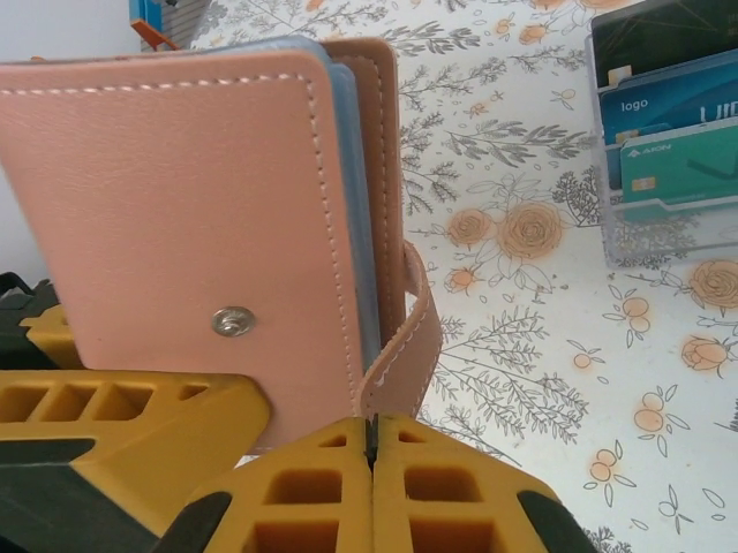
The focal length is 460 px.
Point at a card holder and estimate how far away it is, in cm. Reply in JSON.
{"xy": [175, 177], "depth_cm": 8.0}
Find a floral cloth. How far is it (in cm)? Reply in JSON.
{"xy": [588, 373], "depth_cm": 25.6}
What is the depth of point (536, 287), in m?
0.28
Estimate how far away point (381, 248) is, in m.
0.11
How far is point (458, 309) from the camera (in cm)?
30.4
